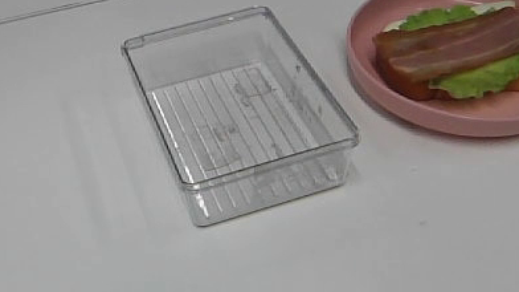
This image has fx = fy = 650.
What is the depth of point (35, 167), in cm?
52.7
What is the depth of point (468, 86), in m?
0.52
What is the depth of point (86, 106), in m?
0.58
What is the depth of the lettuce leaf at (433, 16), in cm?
56.6
